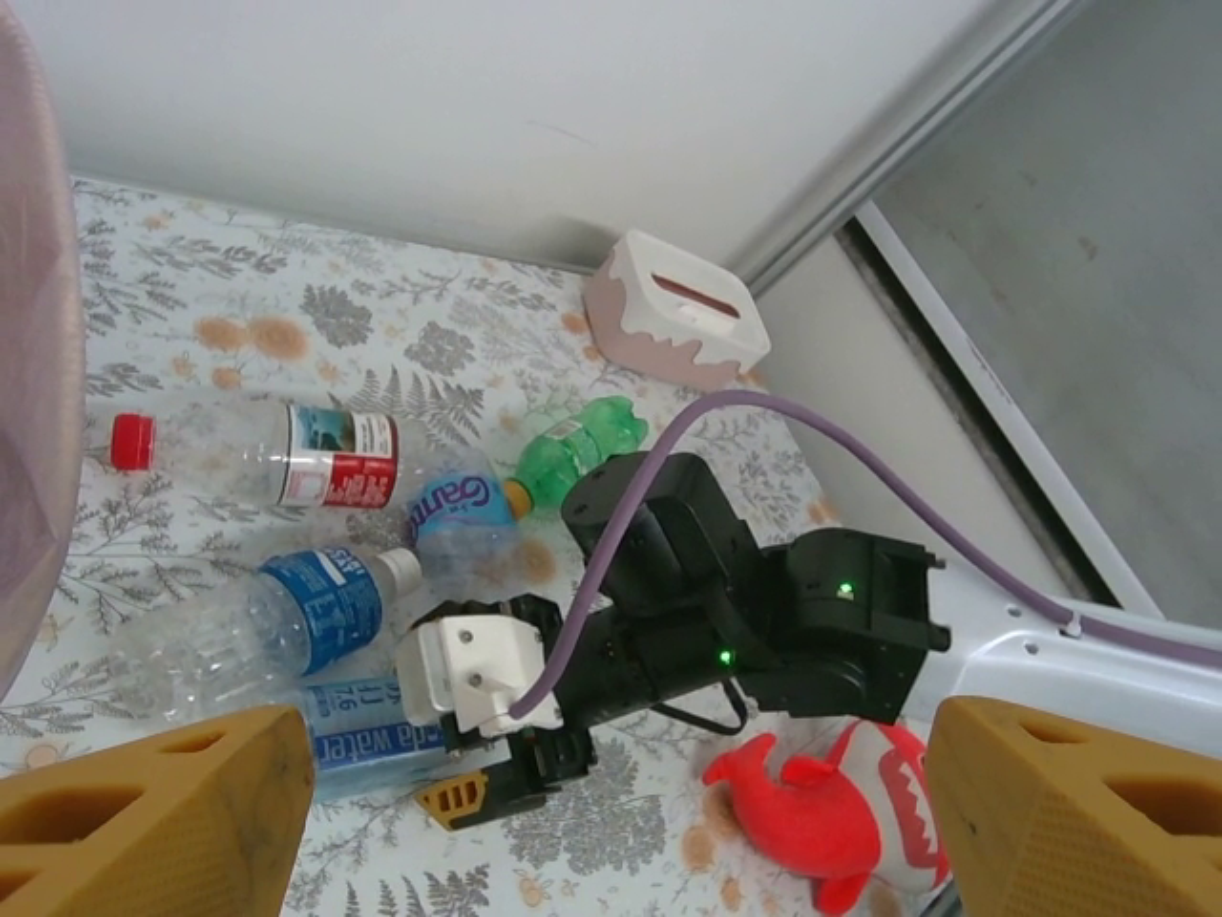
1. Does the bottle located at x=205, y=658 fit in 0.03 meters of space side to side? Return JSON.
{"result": false}
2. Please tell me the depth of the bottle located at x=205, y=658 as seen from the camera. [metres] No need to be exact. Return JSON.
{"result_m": 0.38}
